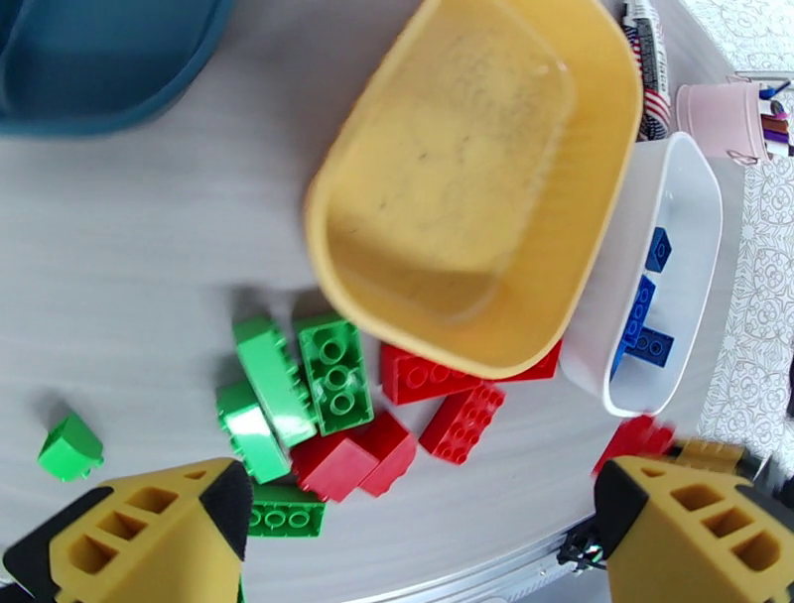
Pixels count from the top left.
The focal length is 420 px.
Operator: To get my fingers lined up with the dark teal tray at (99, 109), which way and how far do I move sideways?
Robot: Looks like 156 mm to the left.
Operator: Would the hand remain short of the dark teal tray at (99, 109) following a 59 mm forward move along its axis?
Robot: yes
